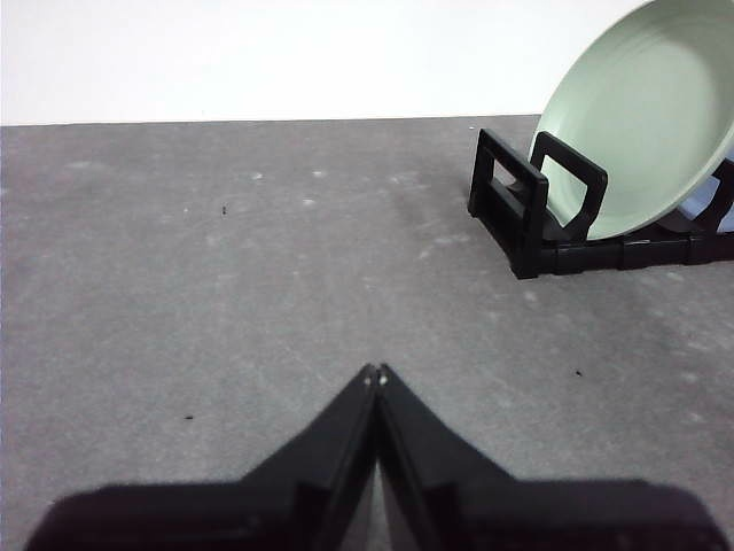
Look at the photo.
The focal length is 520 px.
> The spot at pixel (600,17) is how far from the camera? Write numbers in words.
twenty-seven inches
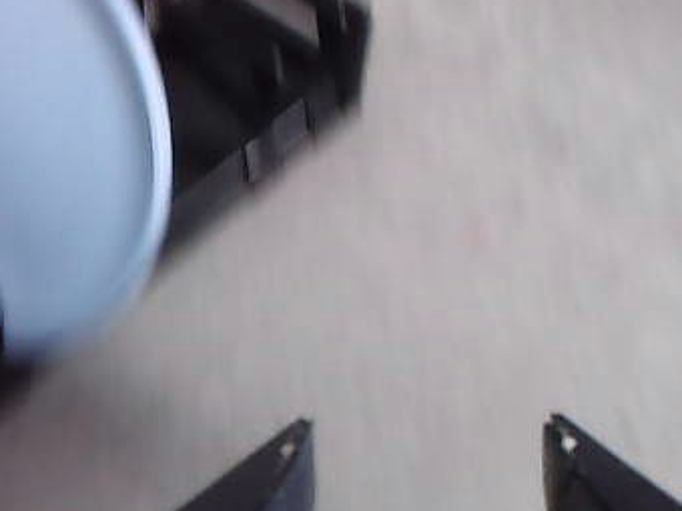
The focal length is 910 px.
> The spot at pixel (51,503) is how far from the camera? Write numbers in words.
fifteen inches
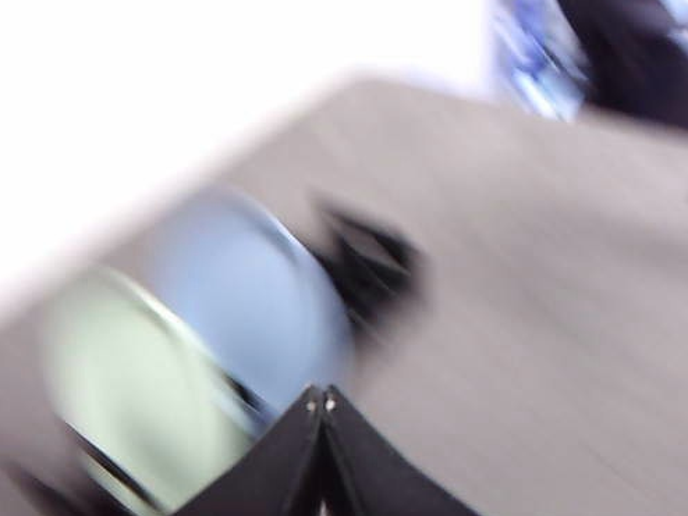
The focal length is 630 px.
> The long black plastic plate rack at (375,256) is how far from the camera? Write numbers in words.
twenty-six inches
